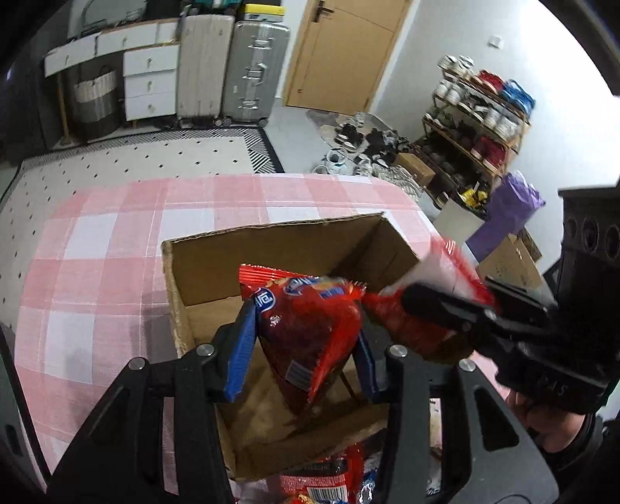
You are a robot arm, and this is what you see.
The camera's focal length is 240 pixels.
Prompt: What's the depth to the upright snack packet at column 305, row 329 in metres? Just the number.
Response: 0.091

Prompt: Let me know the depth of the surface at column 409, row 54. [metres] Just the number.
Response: 2.130

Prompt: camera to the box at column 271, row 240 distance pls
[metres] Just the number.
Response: 0.211

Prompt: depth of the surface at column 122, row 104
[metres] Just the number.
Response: 1.312

